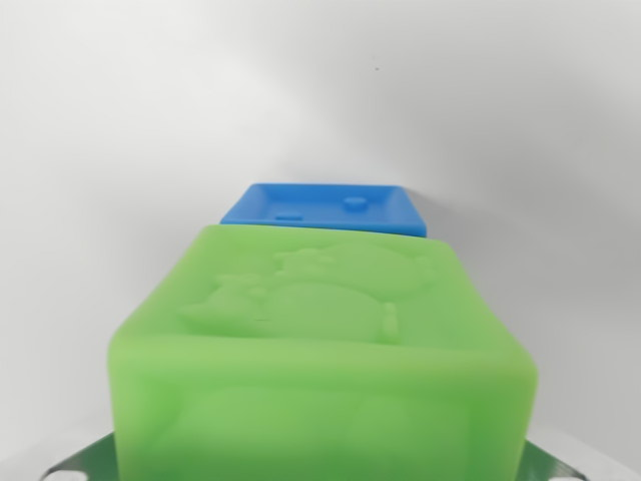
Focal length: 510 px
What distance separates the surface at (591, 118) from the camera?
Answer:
About 16.9 cm
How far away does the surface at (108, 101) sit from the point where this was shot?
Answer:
About 16.9 cm
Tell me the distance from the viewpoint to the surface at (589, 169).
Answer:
About 17.3 cm
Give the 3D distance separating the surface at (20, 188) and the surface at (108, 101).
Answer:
About 4.5 cm
